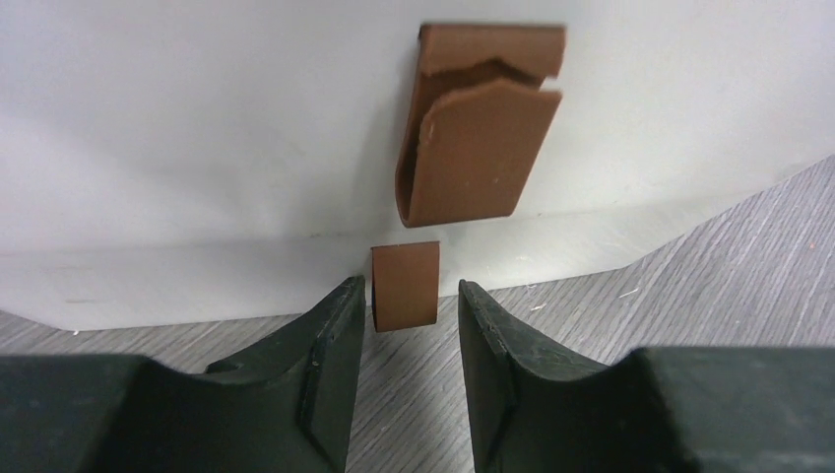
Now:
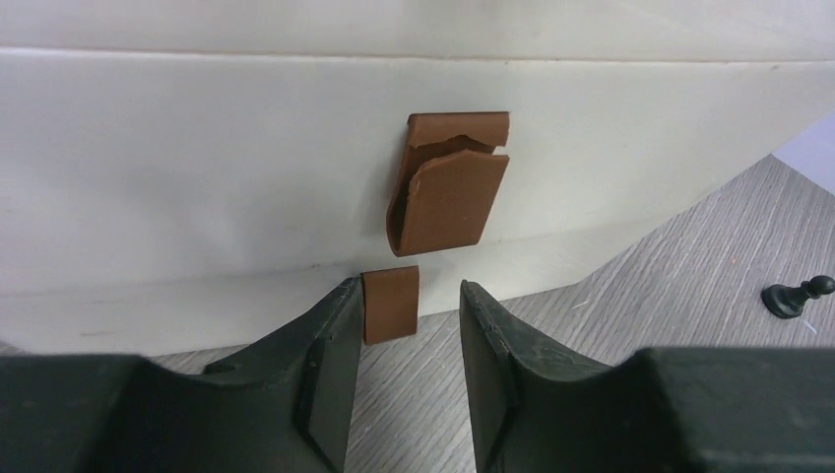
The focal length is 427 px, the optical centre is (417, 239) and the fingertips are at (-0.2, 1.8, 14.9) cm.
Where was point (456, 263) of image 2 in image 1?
[484, 239]
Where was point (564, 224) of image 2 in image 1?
[619, 197]
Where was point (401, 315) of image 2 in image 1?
[417, 301]
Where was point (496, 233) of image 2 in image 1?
[535, 204]
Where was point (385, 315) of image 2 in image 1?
[398, 300]
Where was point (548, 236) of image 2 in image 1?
[598, 212]
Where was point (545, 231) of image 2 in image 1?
[594, 204]
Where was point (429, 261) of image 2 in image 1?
[451, 235]
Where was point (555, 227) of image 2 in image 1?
[608, 200]
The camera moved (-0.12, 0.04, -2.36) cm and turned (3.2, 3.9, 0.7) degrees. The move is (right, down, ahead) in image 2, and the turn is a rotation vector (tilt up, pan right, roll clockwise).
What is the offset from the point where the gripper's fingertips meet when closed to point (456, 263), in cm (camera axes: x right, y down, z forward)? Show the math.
In image 1: (484, 239)
Lens distortion: small
Without the rotation = (484, 239) rotated by (-3.2, -3.9, -0.7) degrees = (455, 262)
Parallax in x = 455 - 456 = -1 px, too small to triangulate
Depth by eye: about 15.3 cm
Right of the camera = (x - centre x) * depth / focal length = (456 - 417) * 15.3 / 427 = 1.4 cm
Down from the camera = (y - centre y) * depth / focal length = (263 - 239) * 15.3 / 427 = 0.9 cm
From the fingertips = (right, down, depth) - fingertips = (1.4, 0.9, 15.3) - (-0.2, 1.8, 14.9) = (1.6, -0.9, 0.4) cm
Between the fingers? maybe
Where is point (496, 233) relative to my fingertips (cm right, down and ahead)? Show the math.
In image 1: (535, 204)
Lens distortion: small
Without the rotation = (535, 204) rotated by (-3.2, -3.9, -0.7) degrees = (504, 227)
Parallax in x = 504 - 496 = 8 px, too small to triangulate
Depth by eye: about 13.8 cm
Right of the camera = (x - centre x) * depth / focal length = (496 - 417) * 13.8 / 427 = 2.6 cm
Down from the camera = (y - centre y) * depth / focal length = (233 - 239) * 13.8 / 427 = -0.2 cm
From the fingertips = (right, down, depth) - fingertips = (2.6, -0.2, 13.8) - (-0.2, 1.8, 14.9) = (2.8, -2.0, -1.1) cm
Between the fingers? no
